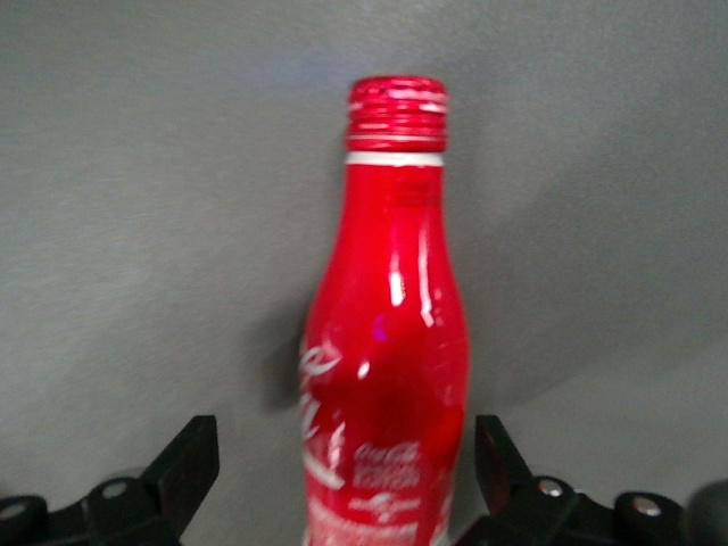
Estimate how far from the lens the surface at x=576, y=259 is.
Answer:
155 millimetres.
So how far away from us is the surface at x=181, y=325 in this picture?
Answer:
156 millimetres.
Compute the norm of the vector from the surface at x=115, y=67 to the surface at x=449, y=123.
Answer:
106 millimetres.
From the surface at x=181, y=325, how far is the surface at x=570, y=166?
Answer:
146 millimetres.
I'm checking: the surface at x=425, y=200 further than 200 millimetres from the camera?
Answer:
Nope.
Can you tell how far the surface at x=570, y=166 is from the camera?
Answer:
147 millimetres.
